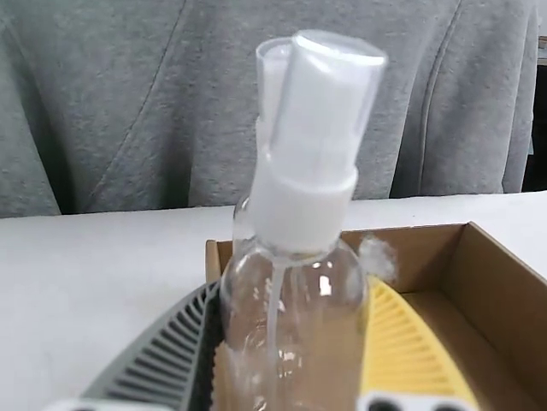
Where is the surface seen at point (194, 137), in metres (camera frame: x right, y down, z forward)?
(-0.066, -0.056, 0.317)

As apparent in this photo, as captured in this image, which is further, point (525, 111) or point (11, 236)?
point (525, 111)

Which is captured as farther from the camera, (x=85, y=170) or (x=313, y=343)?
(x=85, y=170)

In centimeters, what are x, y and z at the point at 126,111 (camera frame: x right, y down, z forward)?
(-11.8, -7.5, 30.7)

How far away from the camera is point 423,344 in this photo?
0.09 m

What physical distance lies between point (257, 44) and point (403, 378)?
0.25 m

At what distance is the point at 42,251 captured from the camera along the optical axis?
261 millimetres

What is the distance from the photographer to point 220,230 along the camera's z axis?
0.29 m

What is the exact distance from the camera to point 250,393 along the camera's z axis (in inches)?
4.43

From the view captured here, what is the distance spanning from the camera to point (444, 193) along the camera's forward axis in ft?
1.23

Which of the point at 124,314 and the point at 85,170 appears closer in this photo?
the point at 124,314

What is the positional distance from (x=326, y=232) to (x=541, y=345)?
15.2 cm

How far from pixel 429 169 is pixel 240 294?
0.32 m

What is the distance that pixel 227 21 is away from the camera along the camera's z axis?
10.53 inches

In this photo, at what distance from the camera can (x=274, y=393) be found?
0.11m

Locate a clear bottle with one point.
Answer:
[296, 300]

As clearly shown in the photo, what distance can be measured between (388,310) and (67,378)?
159mm

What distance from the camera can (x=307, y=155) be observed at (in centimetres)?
8.5
